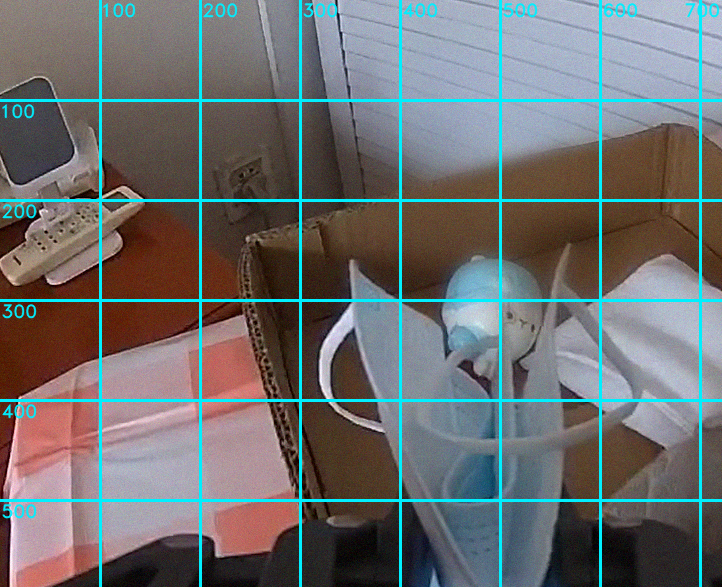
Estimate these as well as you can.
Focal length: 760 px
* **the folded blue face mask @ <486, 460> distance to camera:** 12.8 centimetres.
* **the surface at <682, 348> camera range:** 31.7 centimetres.
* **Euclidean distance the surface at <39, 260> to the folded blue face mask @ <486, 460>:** 52.8 centimetres.
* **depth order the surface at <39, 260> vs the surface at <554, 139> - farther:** The surface at <554, 139>.
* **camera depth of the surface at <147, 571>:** 8.7 centimetres.
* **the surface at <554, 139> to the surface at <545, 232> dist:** 33.6 centimetres.
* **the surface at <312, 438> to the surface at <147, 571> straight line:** 24.5 centimetres.
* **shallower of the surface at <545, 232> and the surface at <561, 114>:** The surface at <545, 232>.
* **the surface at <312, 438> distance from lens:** 33.0 centimetres.
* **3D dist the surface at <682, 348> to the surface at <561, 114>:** 41.3 centimetres.
